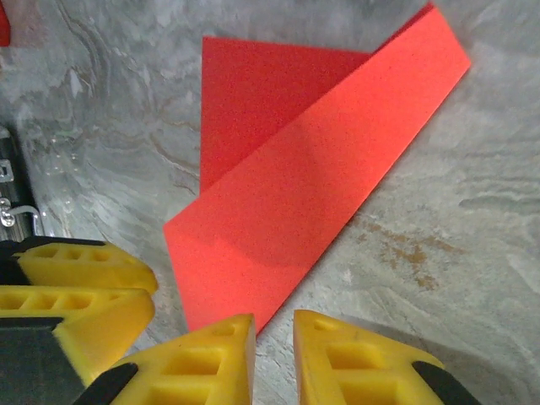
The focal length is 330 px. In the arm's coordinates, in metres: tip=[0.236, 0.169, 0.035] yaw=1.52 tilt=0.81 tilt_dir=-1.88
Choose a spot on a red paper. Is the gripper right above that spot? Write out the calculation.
Red paper: pixel (246, 242)
Where the gripper would land: (322, 297)
Error right in the image ≈ -0.026 m
Error up in the image ≈ 0.016 m
Image right, in the arm's axes = (cos(yaw), sin(yaw)) = (cos(1.52), sin(1.52)) = (0.051, 0.999)
Image up, in the arm's axes = (-sin(yaw), cos(yaw)) = (-0.999, 0.051)
Move = error right · image right + error up · image up = -0.026 · (0.051, 0.999) + 0.016 · (-0.999, 0.051) = (-0.017, -0.025) m
Target = tip + move = (0.236, 0.169) + (-0.017, -0.025) = (0.219, 0.144) m
Distance to move = √((-0.017)² + (-0.025)²) = 0.030 m
Lined up (within 0.02 m)? 0.030 ≥ 0.02, so no
